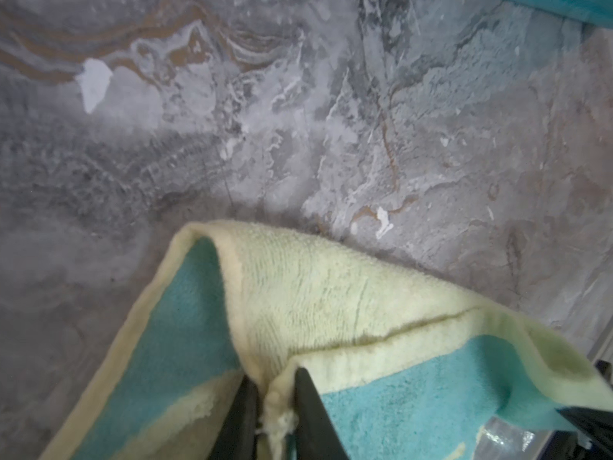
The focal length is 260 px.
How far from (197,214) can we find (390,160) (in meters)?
0.093

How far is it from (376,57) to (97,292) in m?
0.134

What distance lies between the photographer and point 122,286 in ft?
0.225

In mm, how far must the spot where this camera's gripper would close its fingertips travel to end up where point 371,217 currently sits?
79

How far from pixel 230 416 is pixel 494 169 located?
8.05 inches

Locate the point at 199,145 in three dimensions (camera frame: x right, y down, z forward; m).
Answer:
(-0.034, -0.025, 0.078)

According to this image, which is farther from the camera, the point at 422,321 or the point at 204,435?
the point at 422,321

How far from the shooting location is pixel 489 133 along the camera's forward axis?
178 mm

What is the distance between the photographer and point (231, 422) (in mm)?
66

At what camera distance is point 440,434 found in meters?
0.151

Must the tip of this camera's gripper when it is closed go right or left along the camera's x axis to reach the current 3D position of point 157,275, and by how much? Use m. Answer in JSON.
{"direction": "left", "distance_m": 0.033}

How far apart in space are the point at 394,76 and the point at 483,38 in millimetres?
81

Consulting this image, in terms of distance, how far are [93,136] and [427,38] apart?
0.150 meters

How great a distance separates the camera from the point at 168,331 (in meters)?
0.073

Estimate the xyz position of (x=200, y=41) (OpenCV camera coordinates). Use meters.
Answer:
(-0.033, -0.054, 0.076)

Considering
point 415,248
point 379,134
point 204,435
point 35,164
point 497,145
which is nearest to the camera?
point 35,164

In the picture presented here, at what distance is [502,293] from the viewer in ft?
0.692

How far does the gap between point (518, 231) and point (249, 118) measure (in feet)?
0.734

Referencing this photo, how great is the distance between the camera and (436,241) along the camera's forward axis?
0.512ft

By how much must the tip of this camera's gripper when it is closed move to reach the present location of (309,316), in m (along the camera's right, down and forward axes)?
(0.013, -0.022, 0.008)

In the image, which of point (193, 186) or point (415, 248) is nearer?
point (193, 186)

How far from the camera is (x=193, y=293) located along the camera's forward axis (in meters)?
0.076

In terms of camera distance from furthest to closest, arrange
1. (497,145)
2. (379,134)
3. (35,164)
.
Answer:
(497,145), (379,134), (35,164)

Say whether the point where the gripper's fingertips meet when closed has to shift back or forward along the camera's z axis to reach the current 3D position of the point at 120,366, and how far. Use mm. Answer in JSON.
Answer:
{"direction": "back", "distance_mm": 25}

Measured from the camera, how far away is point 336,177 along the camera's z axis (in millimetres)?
111

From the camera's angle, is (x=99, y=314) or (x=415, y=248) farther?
(x=415, y=248)

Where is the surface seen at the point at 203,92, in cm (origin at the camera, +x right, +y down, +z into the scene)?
(-3.3, -4.0, 7.8)
